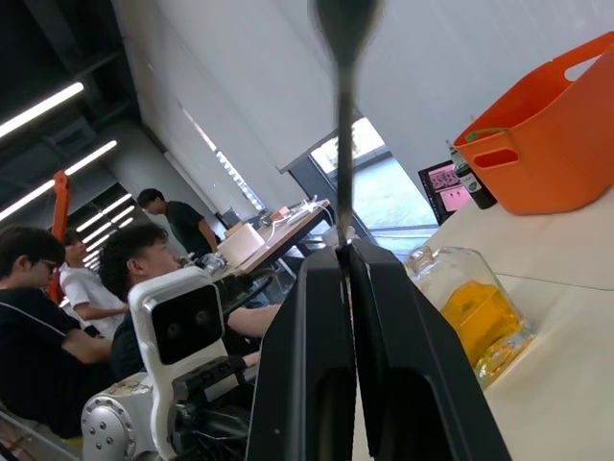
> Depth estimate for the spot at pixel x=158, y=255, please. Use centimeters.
106.9 cm
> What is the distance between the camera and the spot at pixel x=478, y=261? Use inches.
14.5 in
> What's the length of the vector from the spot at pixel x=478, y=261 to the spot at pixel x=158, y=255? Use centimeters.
91.5 cm
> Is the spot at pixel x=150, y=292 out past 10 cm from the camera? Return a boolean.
true
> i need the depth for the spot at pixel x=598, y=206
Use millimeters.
497 mm
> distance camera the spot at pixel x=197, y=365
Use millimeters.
229 mm
